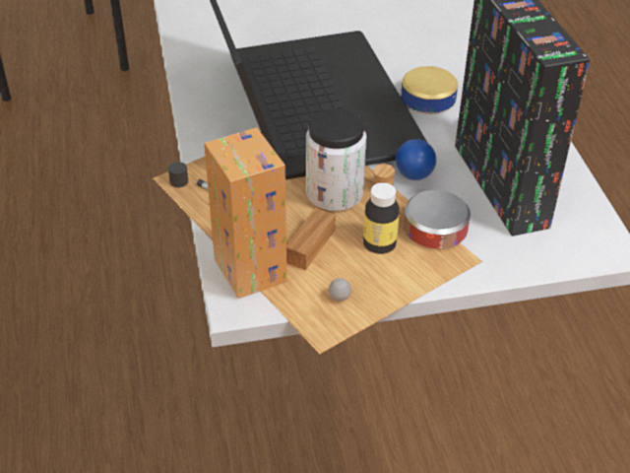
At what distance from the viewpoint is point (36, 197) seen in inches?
107.69

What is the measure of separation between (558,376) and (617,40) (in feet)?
4.906

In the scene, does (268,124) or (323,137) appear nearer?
(323,137)

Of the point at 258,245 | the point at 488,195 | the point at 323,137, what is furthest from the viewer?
the point at 488,195

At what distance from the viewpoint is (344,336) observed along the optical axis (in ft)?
3.865

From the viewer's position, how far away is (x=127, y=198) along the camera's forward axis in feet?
8.974

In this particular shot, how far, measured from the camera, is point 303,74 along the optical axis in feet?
5.091

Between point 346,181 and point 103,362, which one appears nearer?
point 346,181

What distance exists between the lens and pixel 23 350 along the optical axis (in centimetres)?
234.1

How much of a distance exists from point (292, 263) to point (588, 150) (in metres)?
1.863

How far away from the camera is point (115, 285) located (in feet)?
8.190

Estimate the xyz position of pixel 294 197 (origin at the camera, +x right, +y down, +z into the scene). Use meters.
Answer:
(-0.028, -0.053, 1.359)

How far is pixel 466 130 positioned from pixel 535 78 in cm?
24.5

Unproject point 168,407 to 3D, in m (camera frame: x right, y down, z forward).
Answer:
(-0.327, 0.382, 2.224)

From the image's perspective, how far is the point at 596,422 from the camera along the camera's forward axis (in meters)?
2.203

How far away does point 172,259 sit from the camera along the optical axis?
2564mm

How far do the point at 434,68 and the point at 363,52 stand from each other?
5.19 inches

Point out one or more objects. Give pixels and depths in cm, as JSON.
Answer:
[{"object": "block", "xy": [310, 238], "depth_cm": 125.6}, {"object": "ball", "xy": [340, 290], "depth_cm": 119.9}]
